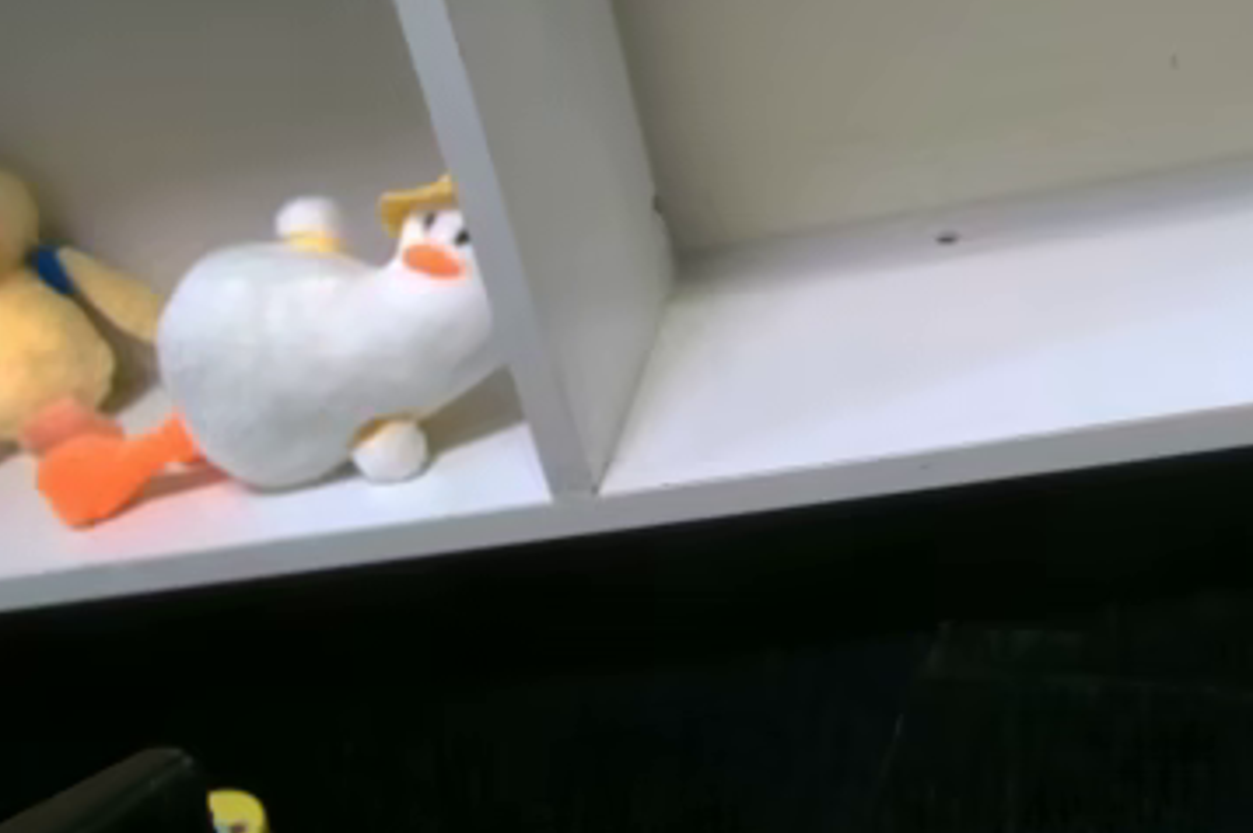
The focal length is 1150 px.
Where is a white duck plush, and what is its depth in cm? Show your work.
Pixel: (327, 348)
Opposite edges: (242, 248), (277, 487)
Apparent span = √((277 − 242)² + (487 − 248)²) = 242 px
Actual span ≈ 7.5 cm
Depth = focal length × actual span / apparent span = 1150 × 7.5 / 242 = 35.6 cm
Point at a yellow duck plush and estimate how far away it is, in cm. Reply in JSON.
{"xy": [15, 355], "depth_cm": 43.0}
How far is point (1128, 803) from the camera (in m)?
0.306
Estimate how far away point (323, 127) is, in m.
0.453
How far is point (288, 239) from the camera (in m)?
0.366
